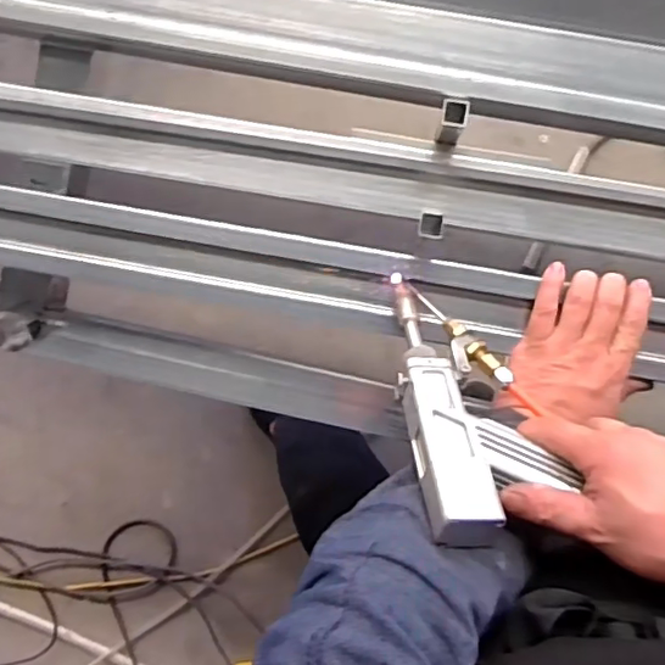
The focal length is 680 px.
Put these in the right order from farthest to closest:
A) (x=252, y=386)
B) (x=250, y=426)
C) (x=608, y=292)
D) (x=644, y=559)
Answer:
(x=250, y=426) → (x=252, y=386) → (x=608, y=292) → (x=644, y=559)

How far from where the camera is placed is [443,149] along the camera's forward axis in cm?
60.4

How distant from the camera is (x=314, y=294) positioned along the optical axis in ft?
1.952

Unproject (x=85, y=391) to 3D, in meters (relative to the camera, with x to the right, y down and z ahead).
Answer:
(-0.526, 0.126, 1.455)

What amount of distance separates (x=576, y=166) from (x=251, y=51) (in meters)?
0.975

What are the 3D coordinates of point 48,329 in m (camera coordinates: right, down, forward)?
(-0.273, -0.003, 0.655)

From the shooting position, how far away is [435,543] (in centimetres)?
41.7

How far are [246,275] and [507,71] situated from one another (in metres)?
0.281

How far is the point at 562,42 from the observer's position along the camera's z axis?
1.940 feet

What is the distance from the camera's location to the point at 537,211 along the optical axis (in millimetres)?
600

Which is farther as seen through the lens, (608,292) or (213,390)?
(213,390)

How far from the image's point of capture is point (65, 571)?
146.4 cm

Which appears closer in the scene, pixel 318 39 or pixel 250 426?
pixel 318 39

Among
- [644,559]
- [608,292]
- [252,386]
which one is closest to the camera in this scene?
[644,559]

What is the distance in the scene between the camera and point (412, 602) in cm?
37.9

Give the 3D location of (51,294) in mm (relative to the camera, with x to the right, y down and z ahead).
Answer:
(-275, -38, 669)

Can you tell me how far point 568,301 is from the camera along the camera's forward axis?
0.559 m

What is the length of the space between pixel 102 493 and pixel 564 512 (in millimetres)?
1251

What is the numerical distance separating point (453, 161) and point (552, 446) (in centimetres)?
28.0

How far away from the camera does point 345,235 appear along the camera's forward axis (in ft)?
3.120

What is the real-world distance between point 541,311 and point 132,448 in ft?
3.604

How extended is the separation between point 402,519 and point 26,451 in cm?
127.3

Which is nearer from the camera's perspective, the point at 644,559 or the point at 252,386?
the point at 644,559
